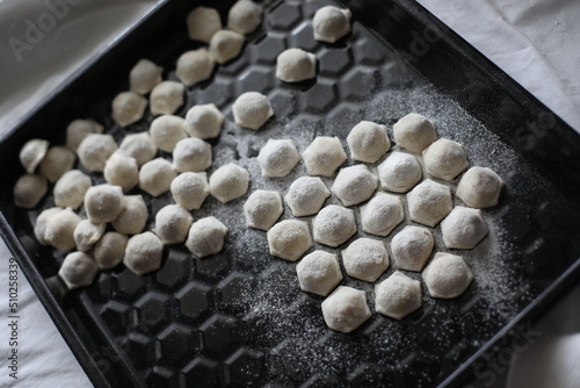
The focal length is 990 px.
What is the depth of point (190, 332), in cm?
75.7
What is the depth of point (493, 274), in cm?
70.8
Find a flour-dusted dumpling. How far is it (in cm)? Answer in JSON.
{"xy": [346, 309], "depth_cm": 71.6}
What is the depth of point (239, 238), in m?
0.778
